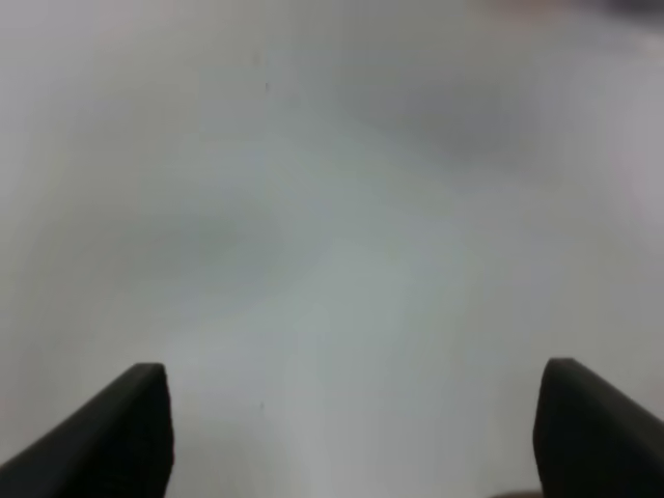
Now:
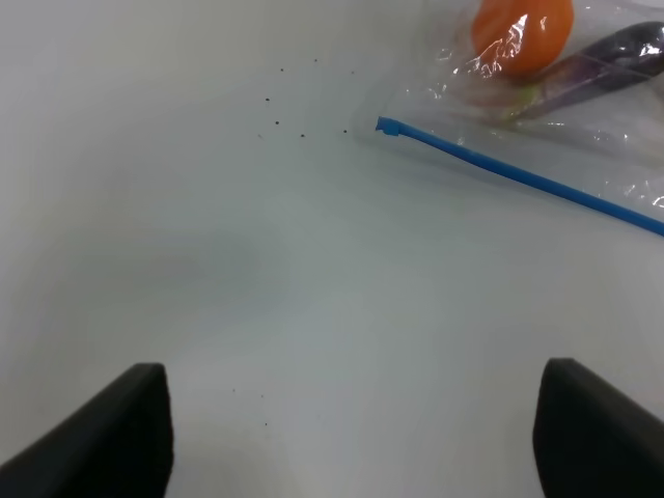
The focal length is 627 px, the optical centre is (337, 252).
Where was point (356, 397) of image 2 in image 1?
[353, 377]
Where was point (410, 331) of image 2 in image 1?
[406, 308]
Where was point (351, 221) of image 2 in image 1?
[345, 197]
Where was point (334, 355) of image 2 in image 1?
[330, 334]
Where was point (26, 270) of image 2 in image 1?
[14, 253]
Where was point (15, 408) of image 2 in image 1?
[7, 394]
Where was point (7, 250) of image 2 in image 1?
out of view
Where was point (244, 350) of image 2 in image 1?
[238, 331]
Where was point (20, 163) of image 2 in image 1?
[3, 143]
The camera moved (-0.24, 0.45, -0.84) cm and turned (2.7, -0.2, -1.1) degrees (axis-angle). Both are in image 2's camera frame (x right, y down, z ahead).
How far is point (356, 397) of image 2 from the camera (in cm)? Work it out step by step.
In image 1: (353, 377)
Lens distortion: small
With the camera's turn undone = (353, 377) rotated by (-2.7, 0.2, 1.1) degrees = (353, 408)
Disparity in y = 408 - 397 = 11 px
Pixels from centre = 408 - 252 = 156 px
Depth = (focal length · move down - pixels from centre · move ahead) / disparity = (627 · 0.45 - 156 · (-0.84)) / 11 = (282.15 - (-131.04)) / 11 = 413.19 / 11 = 37.6 cm
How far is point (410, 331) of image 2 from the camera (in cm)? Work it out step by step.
In image 1: (406, 308)
Lens distortion: small
With the camera's turn undone = (406, 308) rotated by (-2.7, 0.2, 1.1) degrees = (407, 339)
Disparity in y = 339 - 331 = 8 px, too small to triangulate
Depth ≈ 40.0 cm
